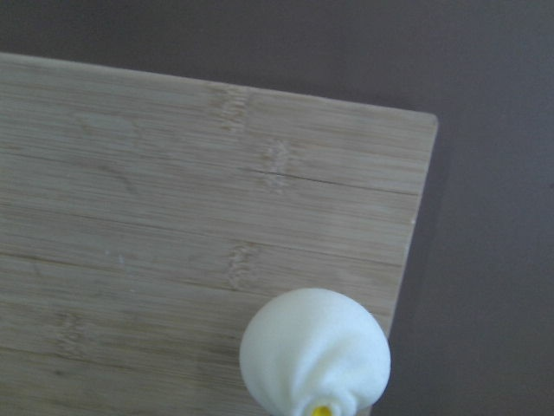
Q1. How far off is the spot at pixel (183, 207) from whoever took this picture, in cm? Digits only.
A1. 18.1

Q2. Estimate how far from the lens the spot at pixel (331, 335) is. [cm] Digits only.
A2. 14.1

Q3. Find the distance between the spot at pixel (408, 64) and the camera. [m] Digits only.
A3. 0.175

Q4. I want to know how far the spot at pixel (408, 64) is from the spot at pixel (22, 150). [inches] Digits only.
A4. 6.9

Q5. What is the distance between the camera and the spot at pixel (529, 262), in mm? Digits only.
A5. 186

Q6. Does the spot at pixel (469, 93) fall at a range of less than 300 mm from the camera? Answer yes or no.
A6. yes

